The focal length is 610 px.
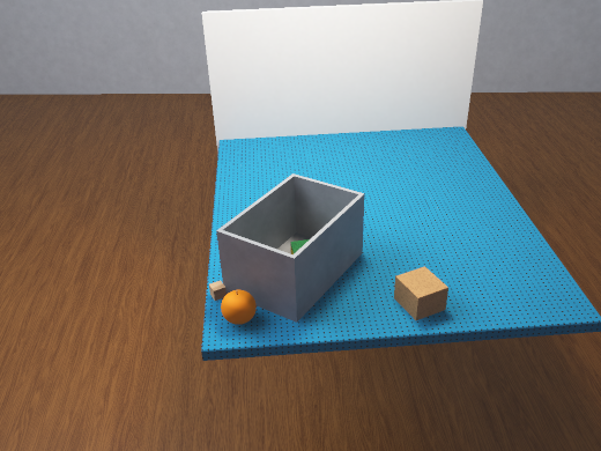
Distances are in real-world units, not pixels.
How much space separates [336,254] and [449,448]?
3.231 feet

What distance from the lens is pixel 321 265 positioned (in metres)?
1.339

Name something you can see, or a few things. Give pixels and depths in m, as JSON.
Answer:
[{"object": "box", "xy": [421, 293], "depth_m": 1.284}]

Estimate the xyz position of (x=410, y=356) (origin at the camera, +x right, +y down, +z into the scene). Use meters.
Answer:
(0.427, 0.507, 2.348)

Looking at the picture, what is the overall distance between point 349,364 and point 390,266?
0.955m

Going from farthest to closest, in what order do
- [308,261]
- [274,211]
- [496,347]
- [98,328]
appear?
[98,328]
[496,347]
[274,211]
[308,261]

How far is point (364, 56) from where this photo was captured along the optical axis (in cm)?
198.9

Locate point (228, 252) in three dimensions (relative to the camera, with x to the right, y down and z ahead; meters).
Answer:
(-0.157, 0.059, 1.326)

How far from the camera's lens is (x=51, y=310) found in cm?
264.3

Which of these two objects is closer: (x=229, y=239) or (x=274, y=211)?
(x=229, y=239)

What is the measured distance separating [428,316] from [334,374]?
1.045 metres

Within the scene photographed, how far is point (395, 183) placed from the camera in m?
1.817

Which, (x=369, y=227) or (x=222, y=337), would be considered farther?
(x=369, y=227)

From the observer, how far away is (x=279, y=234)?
60.16 inches

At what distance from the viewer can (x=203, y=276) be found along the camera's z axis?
281.4cm

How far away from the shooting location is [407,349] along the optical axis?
2.380 m

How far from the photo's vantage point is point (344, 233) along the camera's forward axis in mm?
1396

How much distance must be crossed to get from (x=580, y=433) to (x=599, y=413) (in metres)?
0.124
